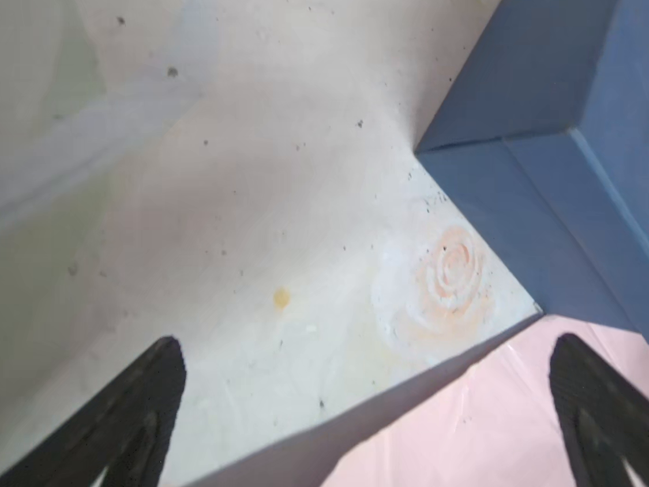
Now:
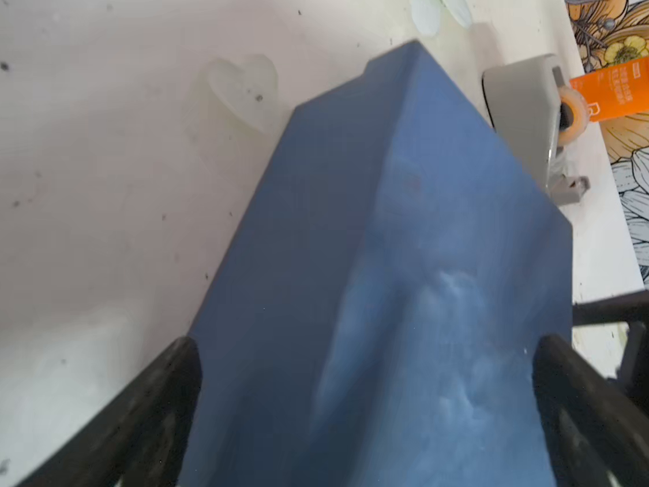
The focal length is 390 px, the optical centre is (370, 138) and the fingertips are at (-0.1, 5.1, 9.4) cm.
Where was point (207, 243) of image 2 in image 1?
[451, 58]
